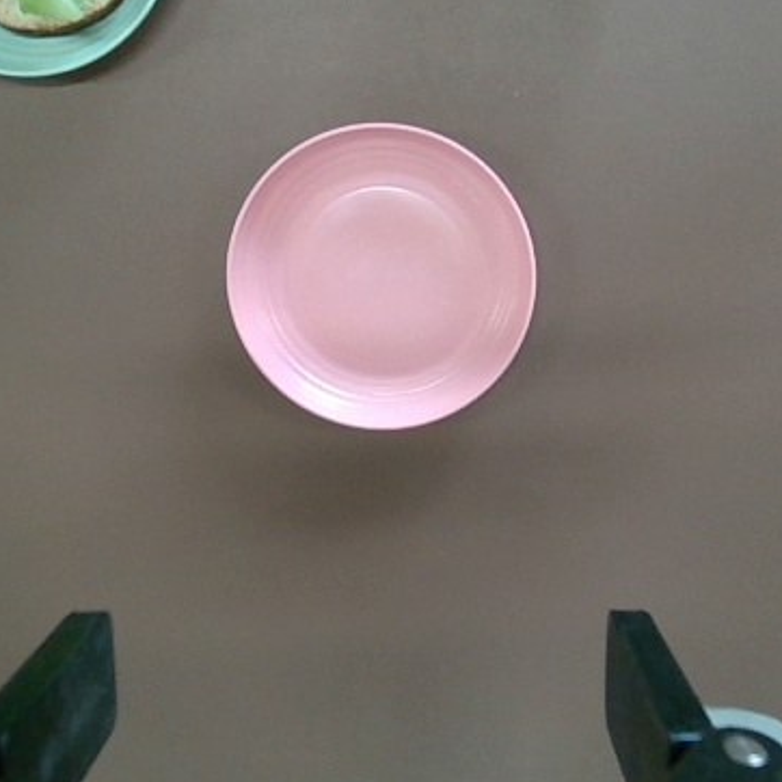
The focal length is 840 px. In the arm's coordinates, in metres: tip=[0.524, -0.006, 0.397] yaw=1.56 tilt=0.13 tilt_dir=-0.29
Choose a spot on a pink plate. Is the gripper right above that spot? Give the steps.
Pink plate: pixel (381, 277)
Spot straight below the gripper: (421, 279)
Gap right in the image ≈ -0.026 m
Gap up in the image ≈ 0.002 m
Image right, in the arm's axes = (cos(yaw), sin(yaw)) = (cos(1.56), sin(1.56)) = (0.011, 1.000)
Image up, in the arm's axes = (-sin(yaw), cos(yaw)) = (-1.000, 0.011)
Move = gap right * image right + gap up * image up = -0.026 * (0.011, 1.000) + 0.002 * (-1.000, 0.011) = (-0.002, -0.026) m
Target = tip + move = (0.524, -0.006) + (-0.002, -0.026) = (0.522, -0.032) m
Length of the move = sqrt((-0.002)^2 + (-0.026)^2) = 0.026 m
Lined up (within 0.02 m)? 0.026 >= 0.02, so no
